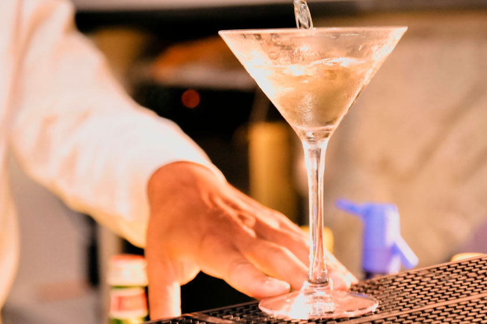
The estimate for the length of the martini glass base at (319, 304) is 3 inches.
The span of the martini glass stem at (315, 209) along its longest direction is 4 inches.
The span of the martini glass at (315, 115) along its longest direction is 7 inches.
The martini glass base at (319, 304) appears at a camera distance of 25 inches.
